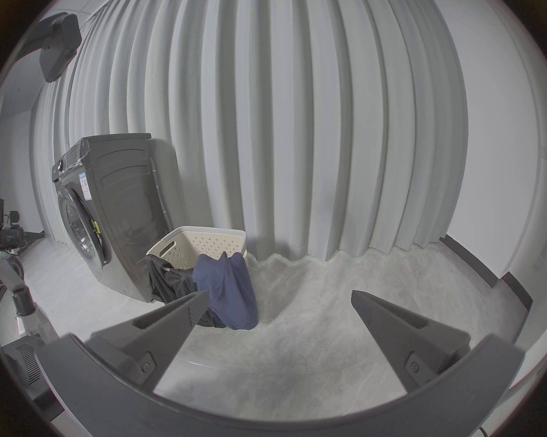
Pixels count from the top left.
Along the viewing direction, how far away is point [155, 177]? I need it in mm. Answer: 726
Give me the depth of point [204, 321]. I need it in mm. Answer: 525
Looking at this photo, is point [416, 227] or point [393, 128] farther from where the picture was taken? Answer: point [416, 227]
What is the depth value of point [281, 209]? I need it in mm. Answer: 872
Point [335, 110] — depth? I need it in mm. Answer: 610
